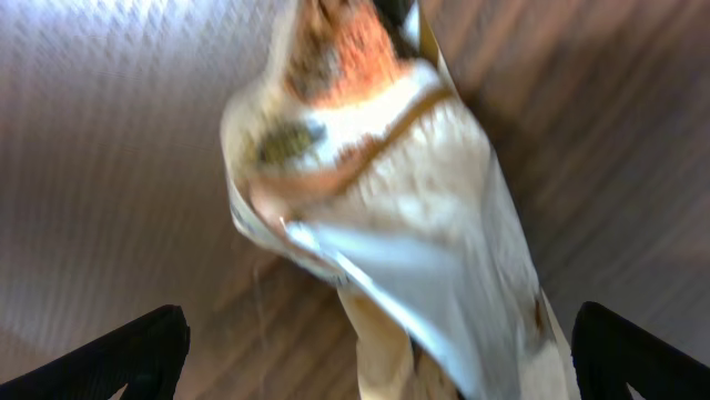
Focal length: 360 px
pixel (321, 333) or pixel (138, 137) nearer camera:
pixel (138, 137)
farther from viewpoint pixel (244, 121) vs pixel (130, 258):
pixel (130, 258)
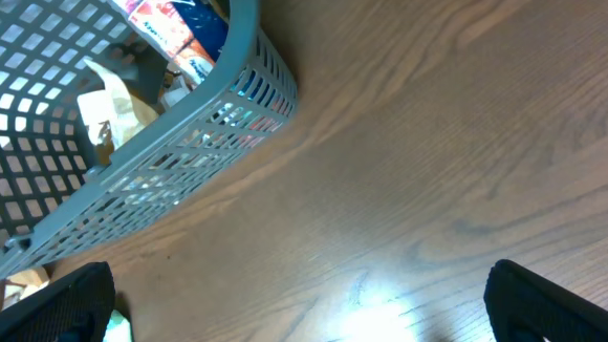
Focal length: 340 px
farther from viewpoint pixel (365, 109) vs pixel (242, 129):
pixel (365, 109)
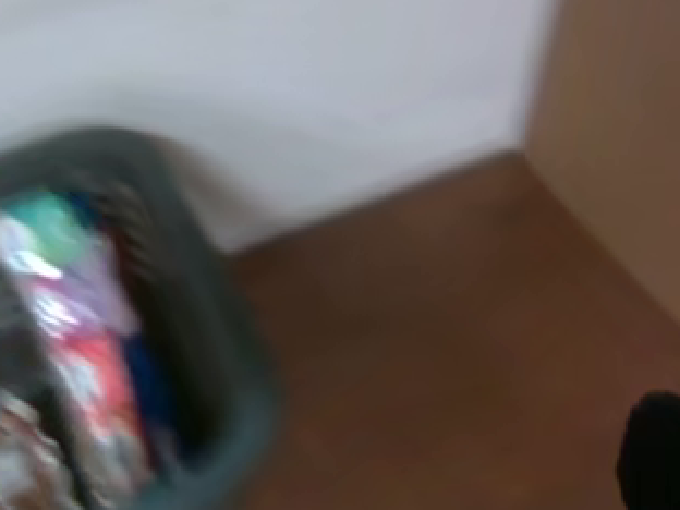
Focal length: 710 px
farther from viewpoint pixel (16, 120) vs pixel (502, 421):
pixel (502, 421)
